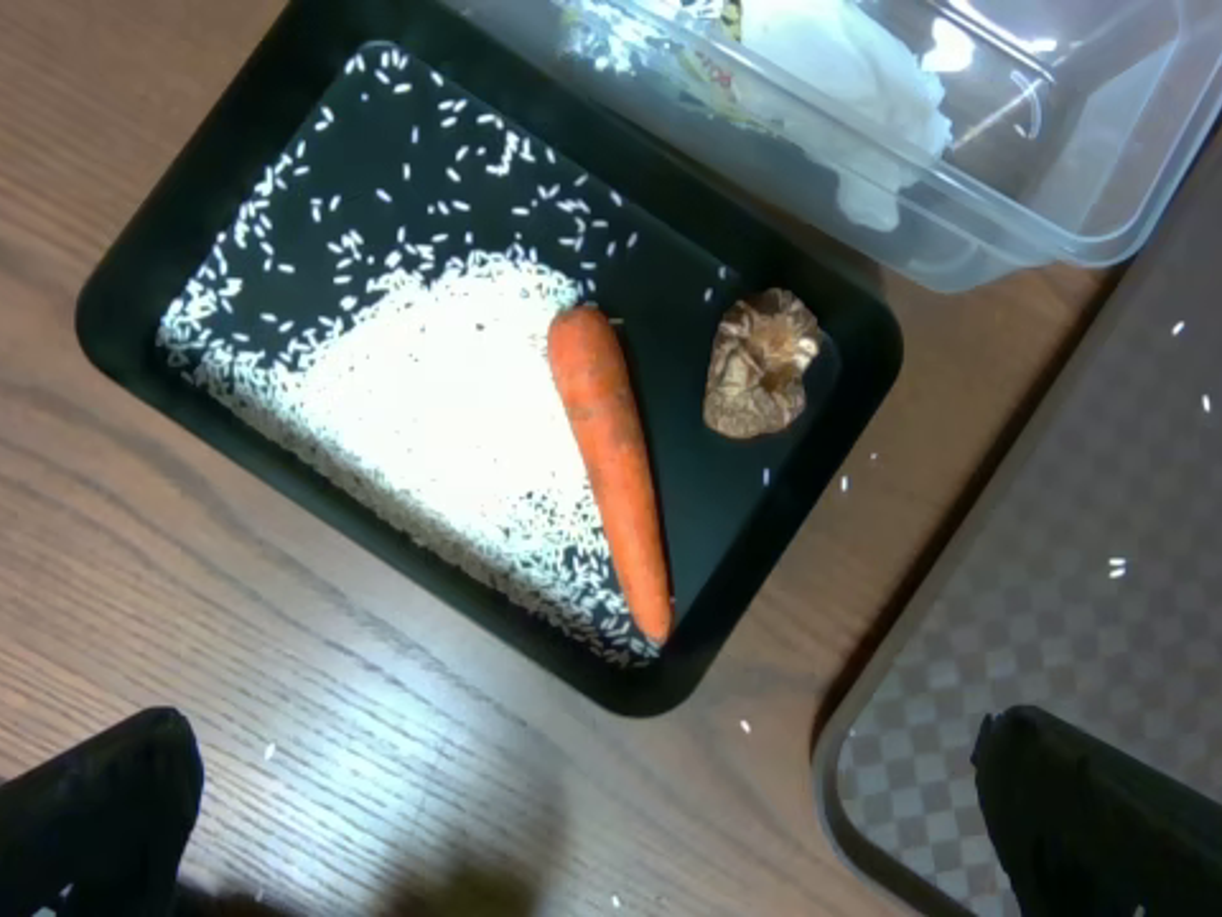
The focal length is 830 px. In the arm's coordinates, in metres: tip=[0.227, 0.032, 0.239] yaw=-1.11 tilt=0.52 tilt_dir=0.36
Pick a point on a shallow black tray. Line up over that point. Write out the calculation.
Shallow black tray: pixel (731, 520)
Spot straight below the gripper: (556, 577)
Gap right in the picture: about 0.072 m
Gap up in the picture: about 0.024 m
Picture right, in the arm's axes = (cos(yaw), sin(yaw)) = (cos(-1.11), sin(-1.11)) = (0.445, -0.896)
Picture up, in the arm's axes = (-sin(yaw), cos(yaw)) = (0.896, 0.445)
Move = gap right * picture right + gap up * picture up = 0.072 * (0.445, -0.896) + 0.024 * (0.896, 0.445) = (0.054, -0.054) m
Target = tip + move = (0.227, 0.032) + (0.054, -0.054) = (0.281, -0.022) m
Length of the move = sqrt(0.054^2 + (-0.054)^2) = 0.076 m
Already lined up (within 0.02 m)? 0.076 >= 0.02, so no
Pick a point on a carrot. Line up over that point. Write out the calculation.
Carrot: pixel (584, 352)
Spot straight below the gripper: (556, 577)
Gap right in the picture: about 0.009 m
Gap up in the picture: about 0.089 m
Picture right, in the arm's axes = (cos(yaw), sin(yaw)) = (cos(-1.11), sin(-1.11)) = (0.445, -0.896)
Picture up, in the arm's axes = (-sin(yaw), cos(yaw)) = (0.896, 0.445)
Move = gap right * picture right + gap up * picture up = 0.009 * (0.445, -0.896) + 0.089 * (0.896, 0.445) = (0.084, 0.032) m
Target = tip + move = (0.227, 0.032) + (0.084, 0.032) = (0.311, 0.064) m
Length of the move = sqrt(0.084^2 + 0.032^2) = 0.090 m
Already lined up (within 0.02 m)? 0.090 >= 0.02, so no
